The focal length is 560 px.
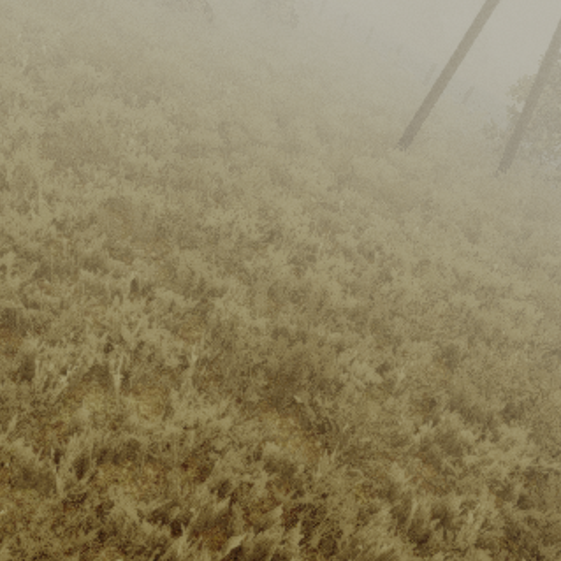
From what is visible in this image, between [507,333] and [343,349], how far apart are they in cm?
217

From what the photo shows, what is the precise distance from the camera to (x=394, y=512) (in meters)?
4.14

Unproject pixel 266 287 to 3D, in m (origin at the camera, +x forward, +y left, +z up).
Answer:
(6.27, 0.14, -0.06)

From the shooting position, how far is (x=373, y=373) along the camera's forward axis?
5642mm

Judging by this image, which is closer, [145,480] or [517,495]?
[145,480]

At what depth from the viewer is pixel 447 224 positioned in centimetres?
992

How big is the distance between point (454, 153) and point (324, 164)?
5.62m

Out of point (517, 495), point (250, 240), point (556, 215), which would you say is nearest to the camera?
point (517, 495)

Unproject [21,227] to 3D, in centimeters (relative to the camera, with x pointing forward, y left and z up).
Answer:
(499, 223, 48)

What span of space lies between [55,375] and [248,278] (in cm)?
265

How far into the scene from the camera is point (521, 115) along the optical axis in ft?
45.6

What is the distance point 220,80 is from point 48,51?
3.39m

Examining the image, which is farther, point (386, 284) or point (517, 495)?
point (386, 284)

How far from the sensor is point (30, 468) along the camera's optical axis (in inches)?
145

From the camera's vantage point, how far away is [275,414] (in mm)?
5038

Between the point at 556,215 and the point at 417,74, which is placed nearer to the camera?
the point at 556,215

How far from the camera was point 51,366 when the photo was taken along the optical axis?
158 inches

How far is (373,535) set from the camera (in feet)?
12.6

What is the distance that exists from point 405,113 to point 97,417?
1351cm

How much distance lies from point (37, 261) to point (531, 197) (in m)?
11.0

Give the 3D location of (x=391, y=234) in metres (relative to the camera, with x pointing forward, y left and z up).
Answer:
(8.66, -1.75, 0.74)

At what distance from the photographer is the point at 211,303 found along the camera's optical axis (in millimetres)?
5482

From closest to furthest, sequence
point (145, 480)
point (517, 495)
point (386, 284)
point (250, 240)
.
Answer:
point (145, 480) → point (517, 495) → point (250, 240) → point (386, 284)
